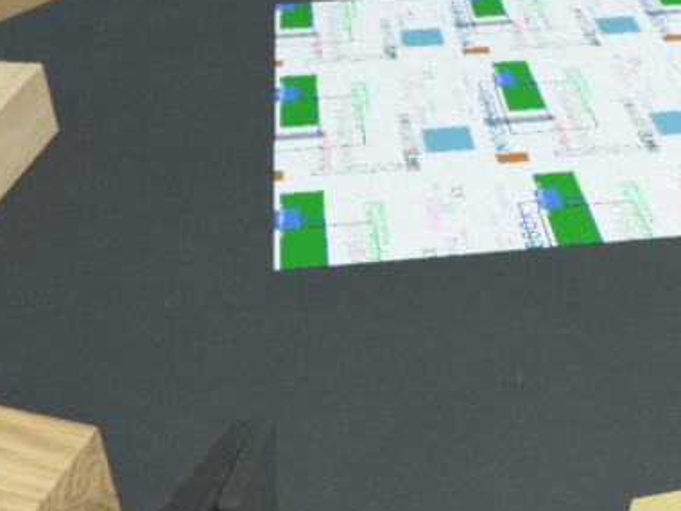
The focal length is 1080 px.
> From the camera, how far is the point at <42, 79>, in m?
0.415 meters.
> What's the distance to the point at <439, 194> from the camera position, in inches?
14.9 inches.
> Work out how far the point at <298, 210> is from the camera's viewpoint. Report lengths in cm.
37.6 centimeters.
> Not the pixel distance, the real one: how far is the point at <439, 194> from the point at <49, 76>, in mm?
191 millimeters.
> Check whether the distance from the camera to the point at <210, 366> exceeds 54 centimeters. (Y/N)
N.
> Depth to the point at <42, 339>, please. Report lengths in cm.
33.0 centimeters.
